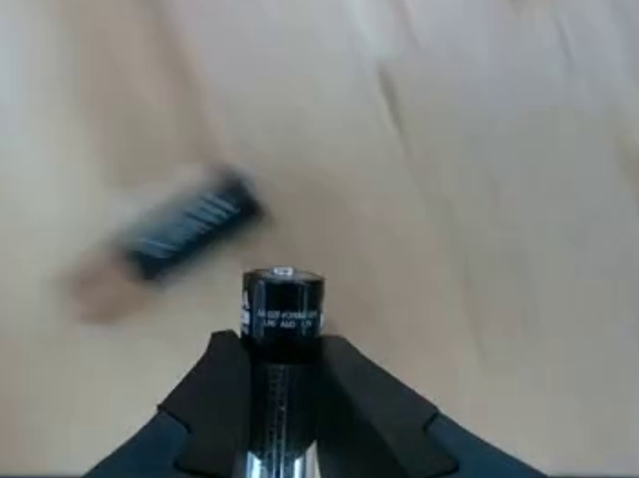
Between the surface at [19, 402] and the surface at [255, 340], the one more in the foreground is the surface at [255, 340].
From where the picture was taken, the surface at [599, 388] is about 14 cm away.
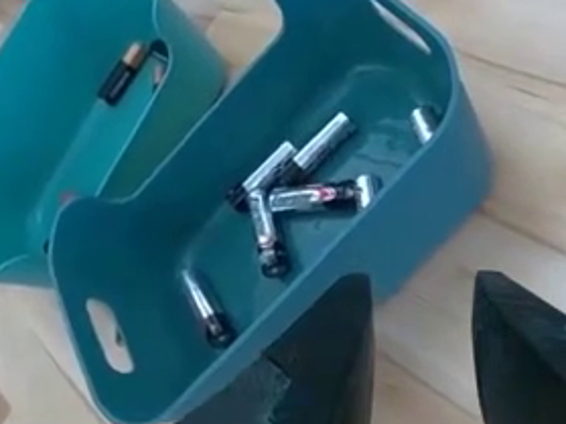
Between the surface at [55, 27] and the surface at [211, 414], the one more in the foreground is the surface at [211, 414].
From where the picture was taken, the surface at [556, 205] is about 27 cm away.
